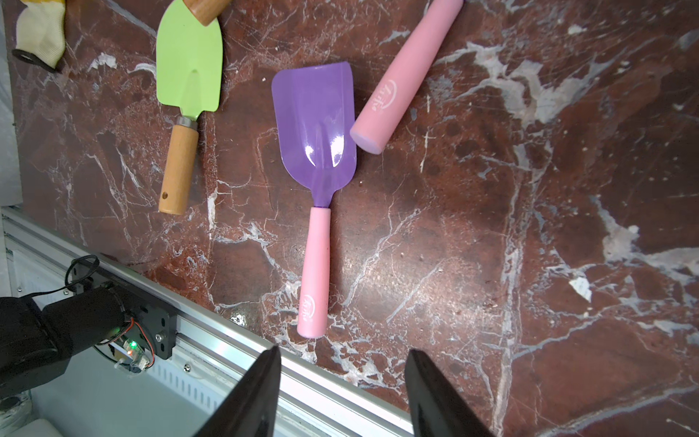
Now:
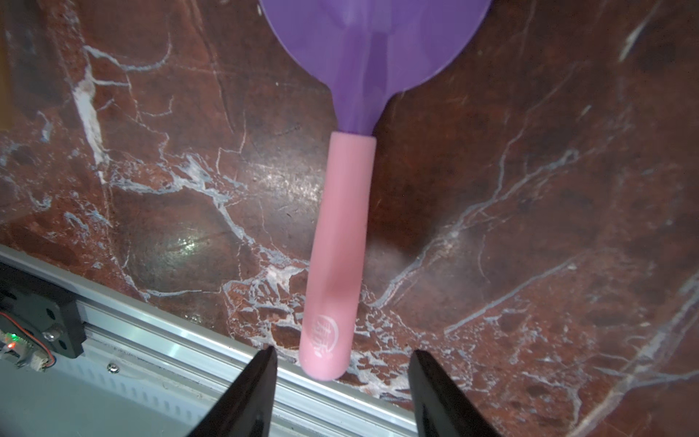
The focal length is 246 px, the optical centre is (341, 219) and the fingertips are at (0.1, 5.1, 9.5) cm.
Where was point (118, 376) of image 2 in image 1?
[188, 376]
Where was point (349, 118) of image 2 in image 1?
[317, 201]
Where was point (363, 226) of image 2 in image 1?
[326, 248]
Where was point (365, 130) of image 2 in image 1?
[325, 205]
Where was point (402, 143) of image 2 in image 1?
[345, 210]
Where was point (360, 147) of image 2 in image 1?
[323, 213]
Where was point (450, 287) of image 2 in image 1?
[382, 287]
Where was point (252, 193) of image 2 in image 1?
[279, 239]
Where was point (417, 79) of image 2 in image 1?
[343, 184]
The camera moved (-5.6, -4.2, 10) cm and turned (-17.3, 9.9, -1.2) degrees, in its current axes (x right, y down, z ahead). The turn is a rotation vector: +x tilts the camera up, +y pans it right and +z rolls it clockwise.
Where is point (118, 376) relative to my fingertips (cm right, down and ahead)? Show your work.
Same point in image 1: (188, 376)
Lens distortion: small
Without the rotation = (188, 376) rotated by (17.3, -9.9, 1.2) degrees = (146, 295)
Parallax in y = 295 - 376 = -81 px
Pixels from centre = 295 - 219 = 76 px
Depth = (focal length * move down - pixels from centre * move ahead) / parallax = (246 * (-4.2) - 76 * 10) / (-81) = (-1033.2 - 760) / (-81) = -1793.2 / (-81) = 22.1 cm
Right of the camera ~ -20.1 cm
Down from the camera ~ 13.2 cm
Offset = (right, down, depth) - fingertips = (-20.1, 13.2, 22.1) - (0.1, 5.1, 9.5) = (-20.2, 8.1, 12.6) cm
Between the fingers? no
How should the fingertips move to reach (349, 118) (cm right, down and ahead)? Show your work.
Same point in image 1: (317, 201)
Lens distortion: small
Without the rotation = (317, 201) rotated by (17.3, -9.9, 1.2) degrees = (270, 119)
Parallax in x = 270 - 349 = -79 px
Pixels from centre = 270 - 341 = -71 px
Depth = (focal length * move right - pixels from centre * move ahead) / parallax = (246 * (-5.6) - (-71) * 10) / (-79) = (-1377.6 - (-710)) / (-79) = -667.6 / (-79) = 8.5 cm
Right of the camera ~ 0.3 cm
Down from the camera ~ -3.2 cm
Offset = (right, down, depth) - fingertips = (0.3, -3.2, 8.5) - (0.1, 5.1, 9.5) = (0.2, -8.3, -1.0) cm
Between the fingers? no
